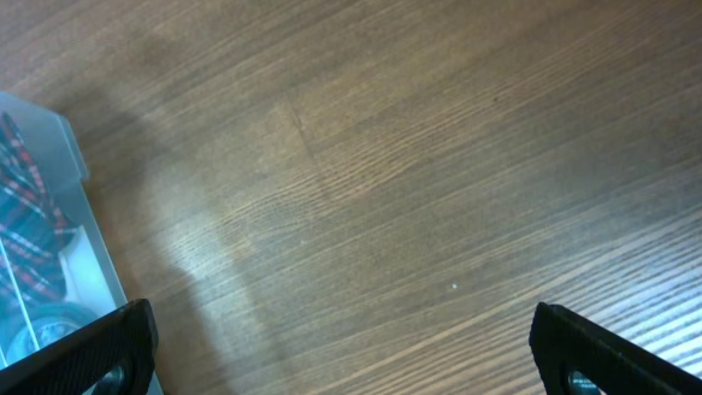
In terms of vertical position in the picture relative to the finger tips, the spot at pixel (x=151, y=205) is further up.
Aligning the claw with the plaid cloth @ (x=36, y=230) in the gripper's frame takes 0.229 m left and 0.080 m down.
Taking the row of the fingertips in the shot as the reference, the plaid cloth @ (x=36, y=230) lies above it.
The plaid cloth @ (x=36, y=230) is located 0.292 m from the end effector's fingertips.
